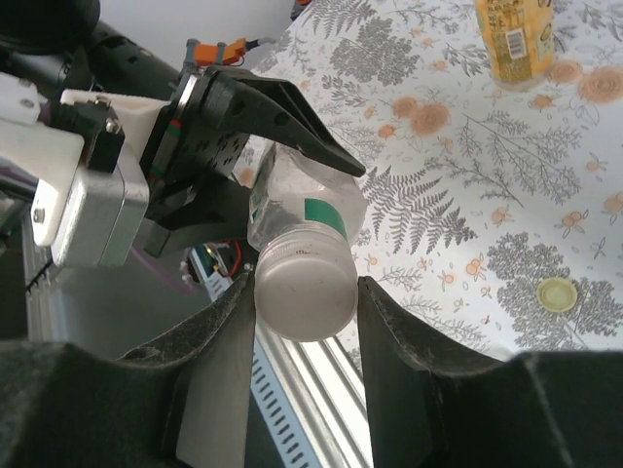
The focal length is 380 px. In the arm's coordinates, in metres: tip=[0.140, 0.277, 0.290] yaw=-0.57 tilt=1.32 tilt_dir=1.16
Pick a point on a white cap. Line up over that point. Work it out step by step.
White cap: pixel (304, 292)
Where the gripper would land: (308, 281)
Gap right in the image: about 0.003 m
Gap up in the image: about -0.007 m
Image right, in the arm's axes = (cos(yaw), sin(yaw)) = (cos(-0.57), sin(-0.57)) = (0.842, -0.540)
Image up, in the arm's axes = (-sin(yaw), cos(yaw)) = (0.540, 0.842)
Move = gap right * image right + gap up * image up = 0.003 * (0.842, -0.540) + (-0.007) * (0.540, 0.842) = (-0.001, -0.008) m
Target = tip + move = (0.140, 0.277) + (-0.001, -0.008) = (0.139, 0.269) m
Length of the move = sqrt((-0.001)^2 + (-0.008)^2) = 0.008 m
Already lined up (within 0.02 m)? 0.008 < 0.02, so yes
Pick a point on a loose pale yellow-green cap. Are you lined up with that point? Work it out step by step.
Loose pale yellow-green cap: pixel (557, 291)
Where the gripper would land: (308, 281)
Gap right in the image: about 0.087 m
Gap up in the image: about 0.045 m, ignoring height (the point only appears below the landing spot because of the viewpoint)
Image right, in the arm's axes = (cos(yaw), sin(yaw)) = (cos(-0.57), sin(-0.57)) = (0.842, -0.540)
Image up, in the arm's axes = (-sin(yaw), cos(yaw)) = (0.540, 0.842)
Move = gap right * image right + gap up * image up = 0.087 * (0.842, -0.540) + 0.045 * (0.540, 0.842) = (0.098, -0.009) m
Target = tip + move = (0.140, 0.277) + (0.098, -0.009) = (0.238, 0.268) m
Length of the move = sqrt(0.098^2 + (-0.009)^2) = 0.098 m
Lined up (within 0.02 m)? 0.098 >= 0.02, so no
